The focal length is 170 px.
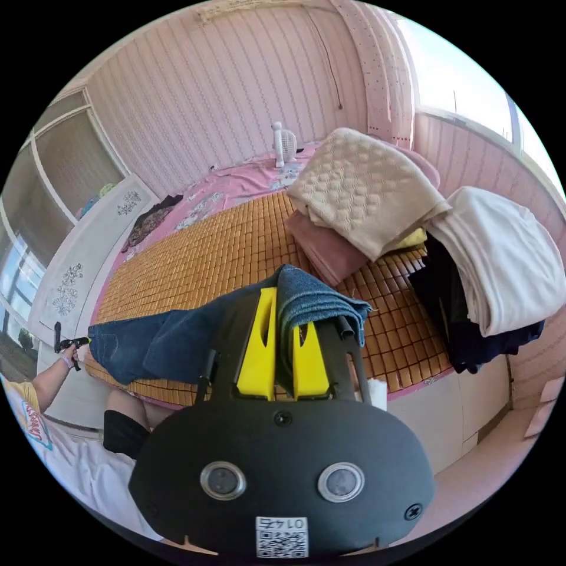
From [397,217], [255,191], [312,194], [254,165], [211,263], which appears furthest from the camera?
[254,165]

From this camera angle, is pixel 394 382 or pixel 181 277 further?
pixel 181 277

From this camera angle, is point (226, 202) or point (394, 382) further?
point (226, 202)

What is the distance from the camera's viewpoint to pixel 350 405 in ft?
0.150

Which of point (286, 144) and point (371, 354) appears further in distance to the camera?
point (286, 144)

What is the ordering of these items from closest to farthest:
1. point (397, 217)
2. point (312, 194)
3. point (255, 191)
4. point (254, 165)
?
point (397, 217) < point (312, 194) < point (255, 191) < point (254, 165)

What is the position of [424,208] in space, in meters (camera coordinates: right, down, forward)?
(0.200, -0.113, 0.168)

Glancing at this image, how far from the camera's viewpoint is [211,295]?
41.4 centimetres

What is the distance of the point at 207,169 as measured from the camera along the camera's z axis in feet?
4.109

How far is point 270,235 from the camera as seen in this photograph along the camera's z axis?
0.485m

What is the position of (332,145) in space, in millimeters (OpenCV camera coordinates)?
(92, -274, 240)

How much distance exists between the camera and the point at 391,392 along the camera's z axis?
0.678ft

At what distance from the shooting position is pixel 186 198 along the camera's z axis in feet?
3.403

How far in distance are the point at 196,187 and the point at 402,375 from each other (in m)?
1.660

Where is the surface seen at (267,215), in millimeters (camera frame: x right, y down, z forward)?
(-60, -257, 553)

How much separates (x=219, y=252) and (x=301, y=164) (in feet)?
2.356

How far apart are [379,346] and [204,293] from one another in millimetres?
435

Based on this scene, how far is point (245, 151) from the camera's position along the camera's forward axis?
1.173m

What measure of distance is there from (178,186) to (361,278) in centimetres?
192.0

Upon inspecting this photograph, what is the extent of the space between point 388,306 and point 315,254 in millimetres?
175

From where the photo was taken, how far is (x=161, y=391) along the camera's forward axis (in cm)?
29.8

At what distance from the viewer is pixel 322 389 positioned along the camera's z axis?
2.24 inches

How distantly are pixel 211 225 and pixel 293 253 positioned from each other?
426 millimetres
